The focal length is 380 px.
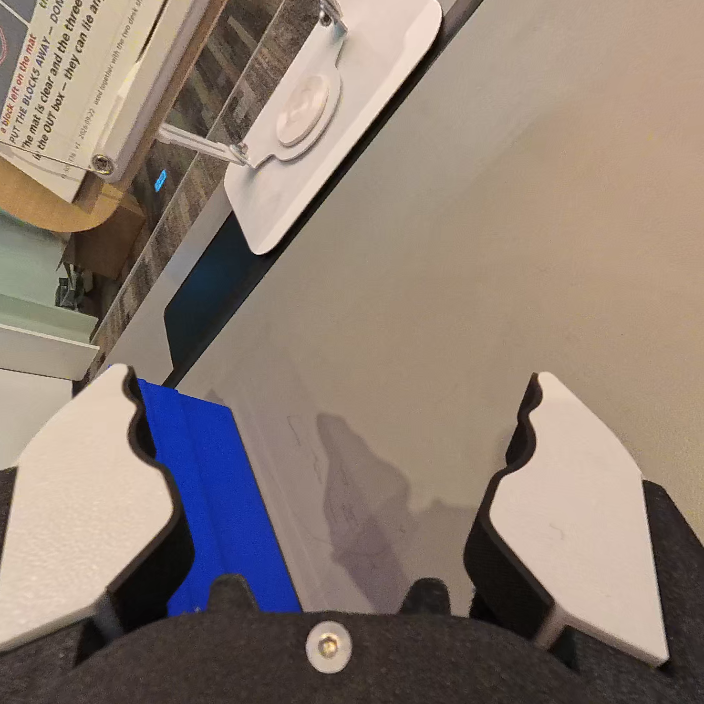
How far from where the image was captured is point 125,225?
9.432ft

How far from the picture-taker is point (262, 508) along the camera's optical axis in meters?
0.256

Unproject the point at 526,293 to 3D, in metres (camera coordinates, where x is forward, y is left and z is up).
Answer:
(0.198, -0.085, 0.028)

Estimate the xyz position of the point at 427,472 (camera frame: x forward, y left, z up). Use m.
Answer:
(0.204, -0.039, -0.066)

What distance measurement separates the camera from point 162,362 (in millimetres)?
440

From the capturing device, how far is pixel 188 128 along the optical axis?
2746 millimetres

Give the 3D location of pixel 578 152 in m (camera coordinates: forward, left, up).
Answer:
(0.200, -0.109, 0.095)

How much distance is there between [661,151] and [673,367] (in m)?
0.095

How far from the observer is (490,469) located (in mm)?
186

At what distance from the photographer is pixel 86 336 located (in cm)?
315.3

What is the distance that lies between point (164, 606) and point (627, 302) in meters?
0.195

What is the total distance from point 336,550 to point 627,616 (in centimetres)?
19.7

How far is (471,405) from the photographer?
0.200 m

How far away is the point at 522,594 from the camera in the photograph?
6.1 centimetres

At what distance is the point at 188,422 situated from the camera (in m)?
0.270

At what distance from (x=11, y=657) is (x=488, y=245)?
0.230 meters

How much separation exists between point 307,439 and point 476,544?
8.02 inches
